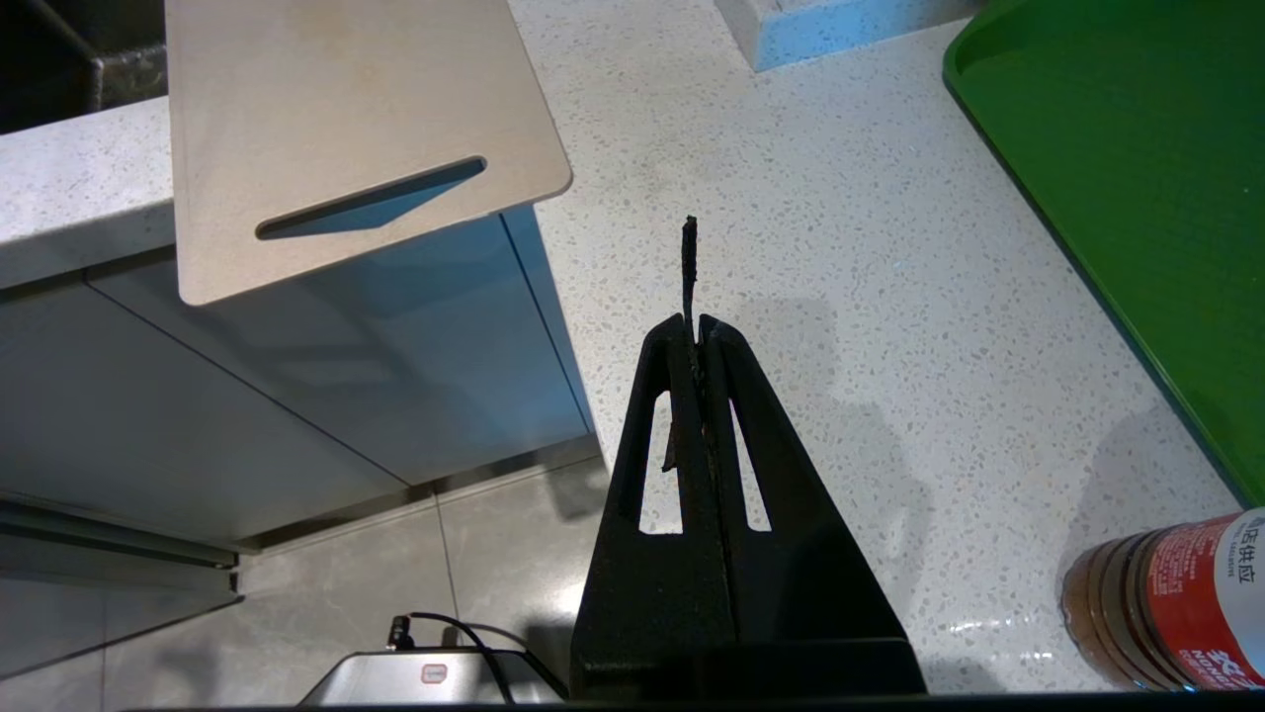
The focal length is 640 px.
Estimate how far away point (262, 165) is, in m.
0.440
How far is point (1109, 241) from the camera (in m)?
0.374
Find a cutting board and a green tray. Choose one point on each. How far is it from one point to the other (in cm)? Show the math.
Cutting board: at (367, 134), depth ≈ 44.7 cm
Green tray: at (1109, 87), depth ≈ 42.3 cm
Difference across the image ≈ 51.2 cm
Depth difference = 44.7 − 42.3 = 2.4 cm
Total distance = √(difference across the image² + depth difference²) = √(51.2² + 2.4²) = 51.3 cm
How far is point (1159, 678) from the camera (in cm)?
24.7
